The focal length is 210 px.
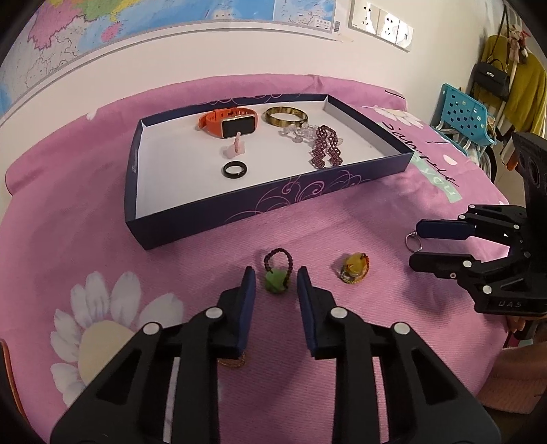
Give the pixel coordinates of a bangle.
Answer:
(286, 116)

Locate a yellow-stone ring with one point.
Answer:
(356, 266)

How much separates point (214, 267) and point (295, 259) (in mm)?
54

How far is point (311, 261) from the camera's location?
0.460ft

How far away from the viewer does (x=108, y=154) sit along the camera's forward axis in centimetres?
20.9

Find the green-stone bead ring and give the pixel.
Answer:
[278,272]

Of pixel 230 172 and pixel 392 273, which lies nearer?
pixel 392 273

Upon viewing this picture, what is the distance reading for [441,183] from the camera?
22.8 cm

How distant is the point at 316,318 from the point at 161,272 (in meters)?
0.104

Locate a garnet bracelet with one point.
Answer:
[325,147]

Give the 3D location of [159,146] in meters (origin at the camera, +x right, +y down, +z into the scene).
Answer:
(-0.137, -0.088, 0.213)

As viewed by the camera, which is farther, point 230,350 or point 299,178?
point 299,178

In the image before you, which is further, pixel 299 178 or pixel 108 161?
pixel 108 161

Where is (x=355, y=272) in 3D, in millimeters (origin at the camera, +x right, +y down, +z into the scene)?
(53, 34, 128)

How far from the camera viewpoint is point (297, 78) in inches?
13.65

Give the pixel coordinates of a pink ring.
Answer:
[234,148]

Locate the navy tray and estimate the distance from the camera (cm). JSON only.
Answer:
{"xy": [274, 202], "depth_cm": 15.8}

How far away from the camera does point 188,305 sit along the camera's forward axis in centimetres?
11.2

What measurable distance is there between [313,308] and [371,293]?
0.226ft

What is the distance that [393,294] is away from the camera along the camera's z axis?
0.127 meters

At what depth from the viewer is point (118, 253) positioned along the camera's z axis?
12.5 cm

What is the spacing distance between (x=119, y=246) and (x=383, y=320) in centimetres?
19.9

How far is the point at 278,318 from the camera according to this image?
0.114 m
